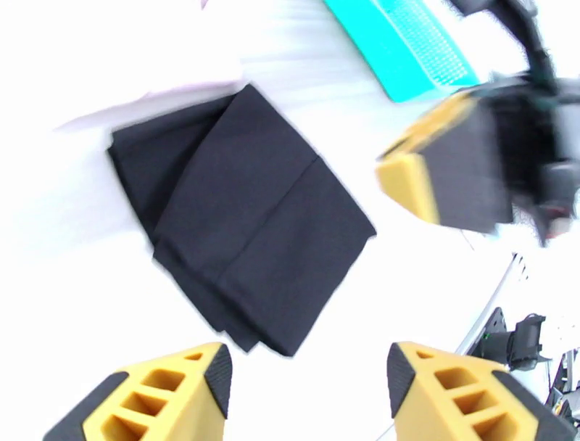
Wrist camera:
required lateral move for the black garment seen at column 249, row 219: left
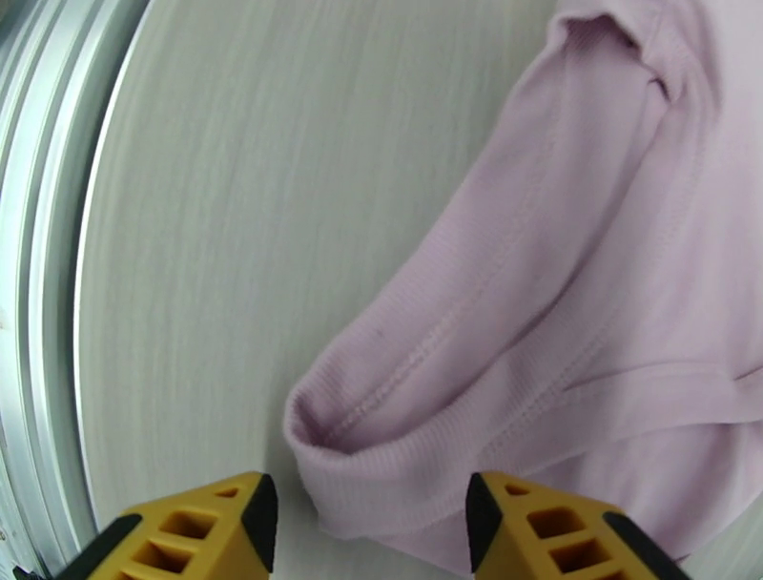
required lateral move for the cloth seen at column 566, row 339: right
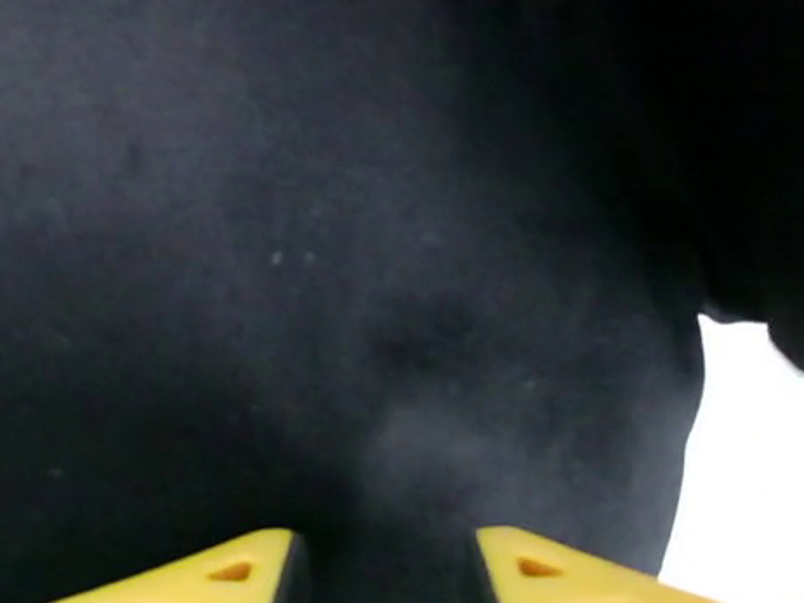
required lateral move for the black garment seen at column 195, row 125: left
